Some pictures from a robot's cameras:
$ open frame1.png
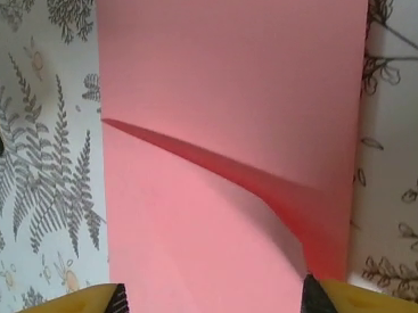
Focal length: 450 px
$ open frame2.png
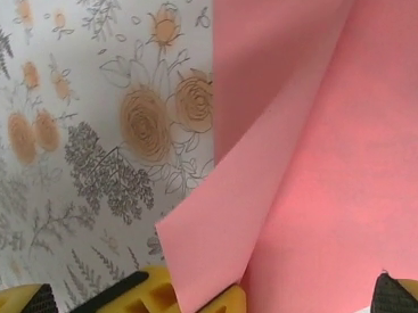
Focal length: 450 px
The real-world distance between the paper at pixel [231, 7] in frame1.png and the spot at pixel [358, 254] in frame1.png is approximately 2.6 in.
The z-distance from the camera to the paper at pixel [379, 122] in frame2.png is 5.9 in.
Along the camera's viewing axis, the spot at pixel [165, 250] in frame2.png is 5.7 in out.
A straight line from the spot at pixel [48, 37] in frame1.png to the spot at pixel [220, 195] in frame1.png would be 4.0 in long.
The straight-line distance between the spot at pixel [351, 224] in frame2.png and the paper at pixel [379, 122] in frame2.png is 1.6 in.
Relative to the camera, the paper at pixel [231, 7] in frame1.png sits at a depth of 4.4 in.
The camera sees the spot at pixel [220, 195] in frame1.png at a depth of 5.0 in.
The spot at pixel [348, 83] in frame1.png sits 3.7 in from the camera.
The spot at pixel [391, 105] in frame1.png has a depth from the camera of 3.5 in.
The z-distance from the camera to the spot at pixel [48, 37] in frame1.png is 6.9 in.
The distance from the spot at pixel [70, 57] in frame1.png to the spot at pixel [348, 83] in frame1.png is 4.5 in.
